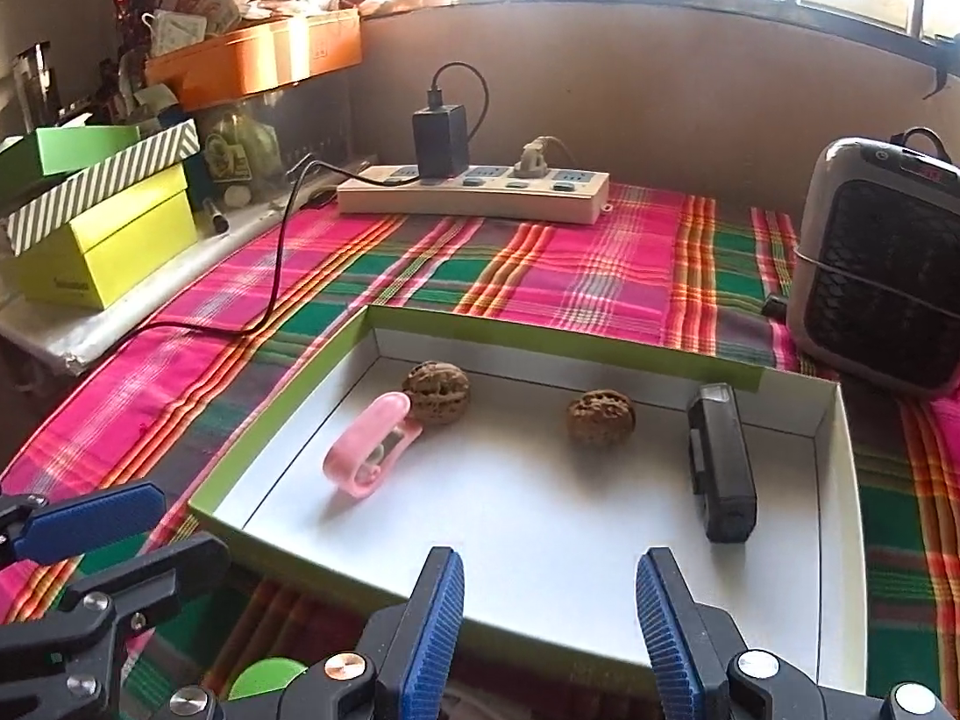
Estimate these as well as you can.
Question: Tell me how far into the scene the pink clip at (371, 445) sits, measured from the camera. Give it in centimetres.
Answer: 21.1 centimetres from the camera.

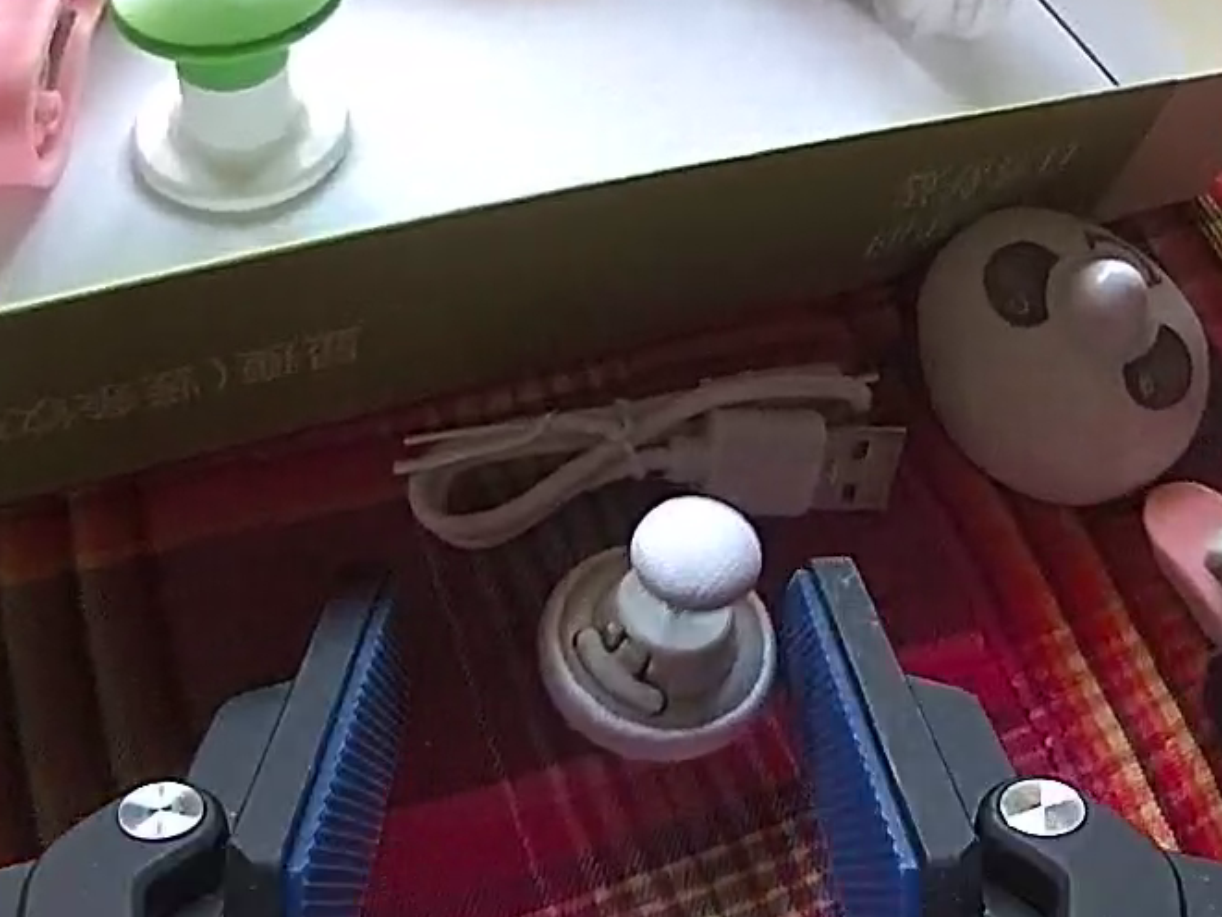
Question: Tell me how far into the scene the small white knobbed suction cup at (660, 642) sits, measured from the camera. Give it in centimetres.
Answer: 11.1 centimetres from the camera.

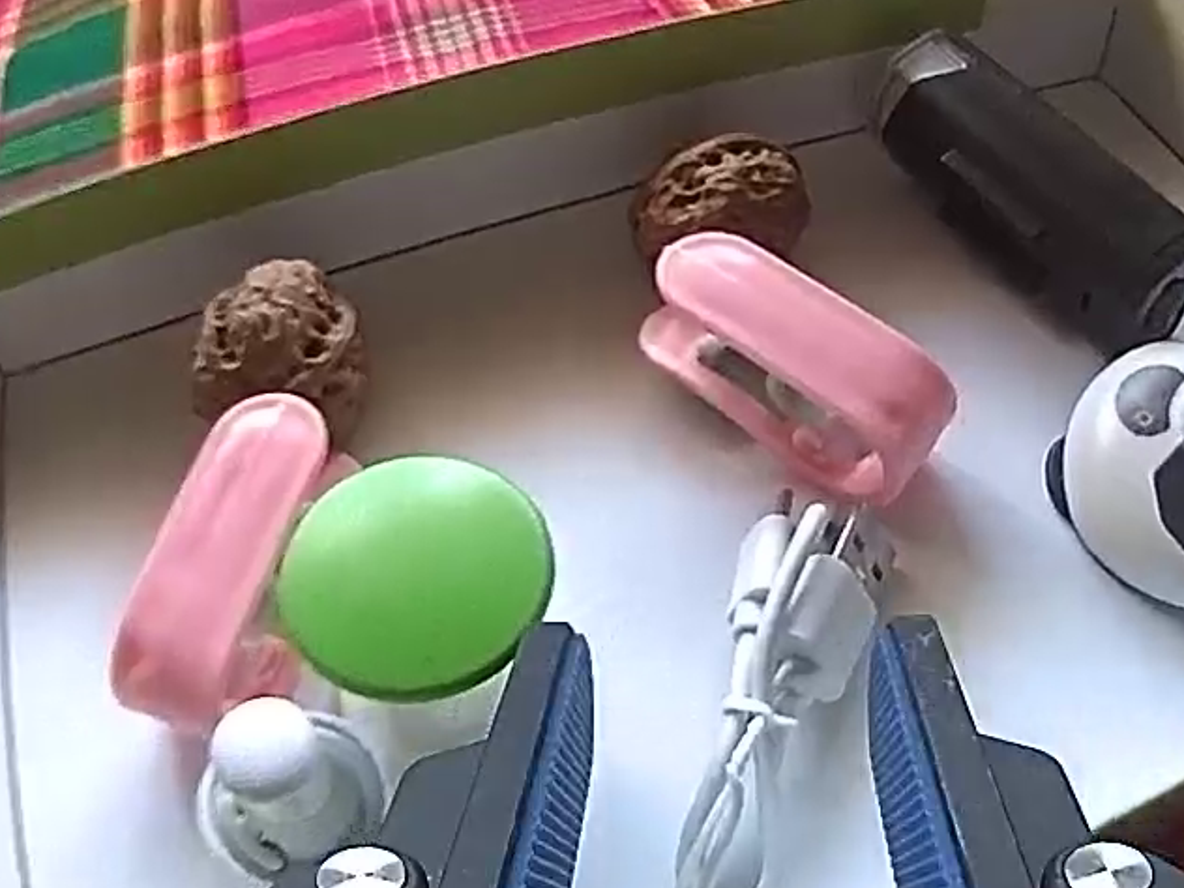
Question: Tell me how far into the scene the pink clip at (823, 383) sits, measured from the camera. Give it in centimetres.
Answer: 15.9 centimetres from the camera.

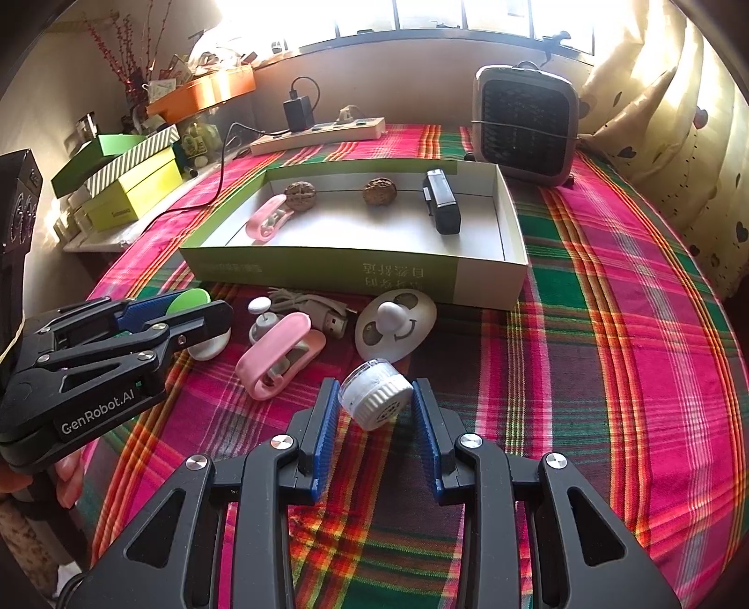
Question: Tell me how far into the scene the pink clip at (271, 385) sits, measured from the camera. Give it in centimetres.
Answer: 13.8 centimetres from the camera.

